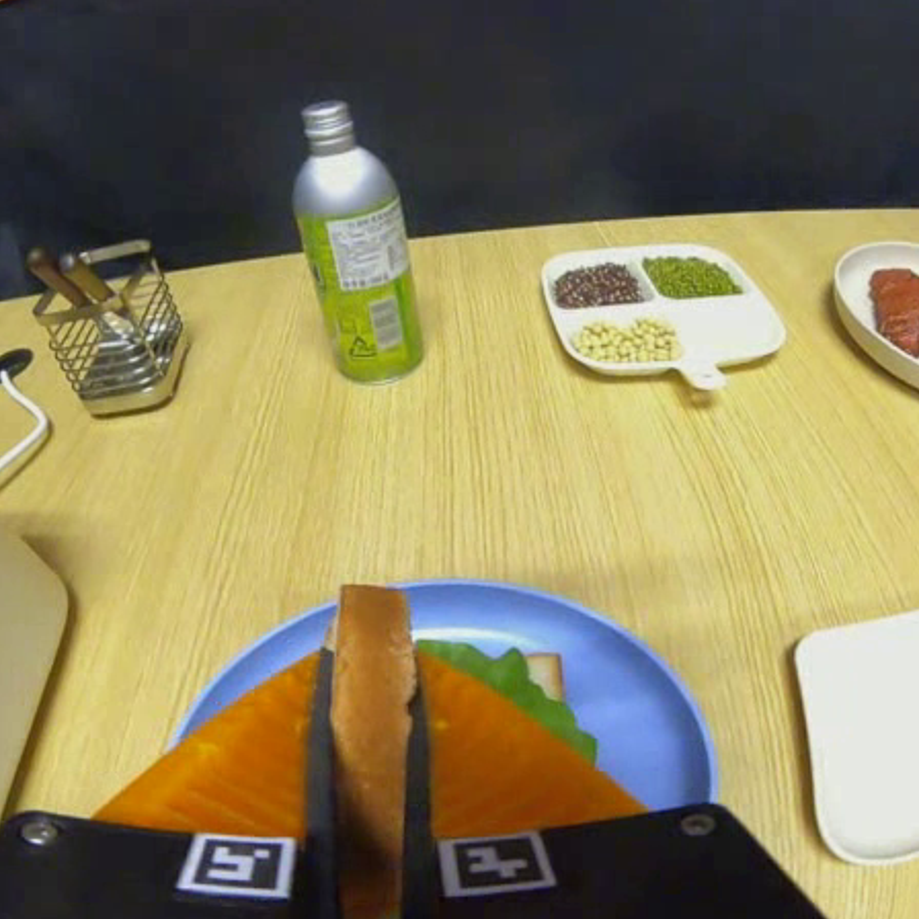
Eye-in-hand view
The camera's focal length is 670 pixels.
Does a rightward nudge carry the white tray at x=731, y=333 toward the centre or away from the centre of the image? Away from the centre
If someone blew on the blue plate at x=622, y=686 from the side facing away from the middle of the photo, which way would it drift in the image, right or left? Left
Suppose the image were accidentally flipped left-to-right. On which side of centre would the blue plate at x=622, y=686 then be, right or left? Left
